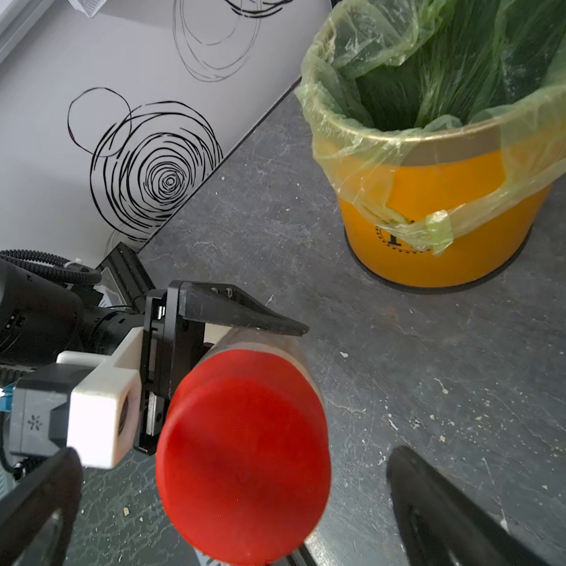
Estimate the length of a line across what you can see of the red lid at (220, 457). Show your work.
Physical span ≈ 6.1 cm
Edges: (156, 457), (329, 457)
Apparent span = 329 - 156 = 173 px
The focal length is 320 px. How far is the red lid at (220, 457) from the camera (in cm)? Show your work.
Distance = focal length × physical span / apparent span = 320 × 6.1 / 173 = 11.3 cm
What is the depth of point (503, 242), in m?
0.346
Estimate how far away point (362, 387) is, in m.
0.423
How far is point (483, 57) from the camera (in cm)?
34.2
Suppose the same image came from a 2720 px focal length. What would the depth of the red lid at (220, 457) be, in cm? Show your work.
Distance = focal length × physical span / apparent span = 2720 × 6.1 / 173 = 95.9 cm
